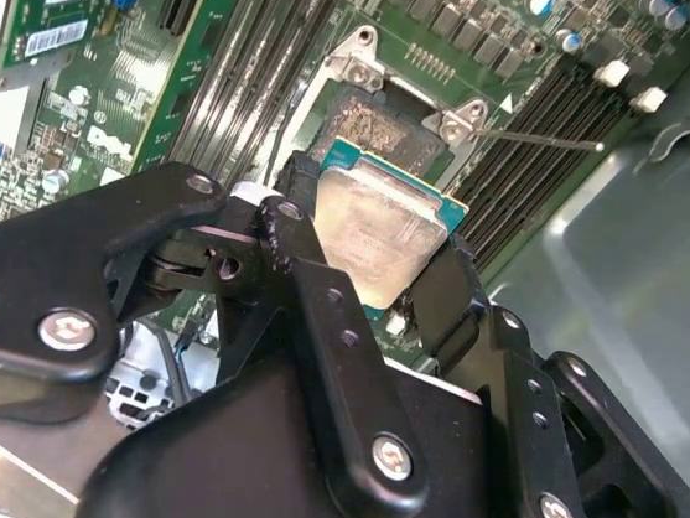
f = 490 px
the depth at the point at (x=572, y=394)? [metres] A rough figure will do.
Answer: 0.11 metres
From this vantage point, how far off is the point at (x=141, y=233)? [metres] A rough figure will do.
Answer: 0.08 metres
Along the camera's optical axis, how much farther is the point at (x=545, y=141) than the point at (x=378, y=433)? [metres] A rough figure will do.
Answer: 0.14 metres
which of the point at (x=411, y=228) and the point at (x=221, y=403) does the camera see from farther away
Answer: the point at (x=411, y=228)
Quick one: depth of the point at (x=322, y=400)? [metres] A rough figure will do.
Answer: 0.07 metres
